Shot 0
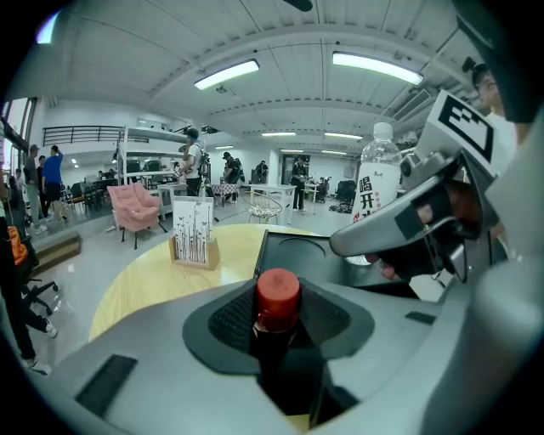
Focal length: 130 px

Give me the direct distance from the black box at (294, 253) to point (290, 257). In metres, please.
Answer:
The distance is about 0.01 m.
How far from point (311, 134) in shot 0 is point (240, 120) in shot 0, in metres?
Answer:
Close to 2.56 m.
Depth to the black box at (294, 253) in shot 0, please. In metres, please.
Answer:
The black box at (294, 253) in shot 0 sits about 0.21 m away.
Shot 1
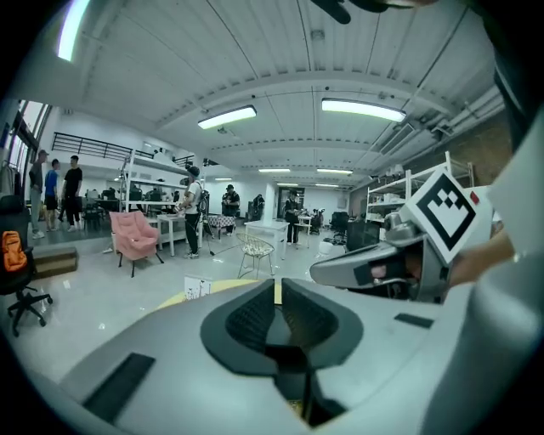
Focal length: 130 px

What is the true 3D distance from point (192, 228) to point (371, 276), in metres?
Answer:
It's about 2.54 m.
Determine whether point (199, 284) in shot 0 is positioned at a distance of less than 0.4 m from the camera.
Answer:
Yes
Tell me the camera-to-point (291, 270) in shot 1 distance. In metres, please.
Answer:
2.25 m or so.
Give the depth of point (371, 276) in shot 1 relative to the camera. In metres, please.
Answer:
Close to 0.10 m.
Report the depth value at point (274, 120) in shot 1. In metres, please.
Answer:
Maybe 2.35 m.
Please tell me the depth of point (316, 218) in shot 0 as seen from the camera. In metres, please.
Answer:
The camera is 3.26 m from point (316, 218) in shot 0.
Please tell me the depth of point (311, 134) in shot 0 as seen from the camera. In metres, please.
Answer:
Point (311, 134) in shot 0 sits about 4.13 m away.
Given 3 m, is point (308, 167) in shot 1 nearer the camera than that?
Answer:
No
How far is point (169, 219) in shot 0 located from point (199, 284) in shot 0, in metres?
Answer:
I'd say 3.02 m.
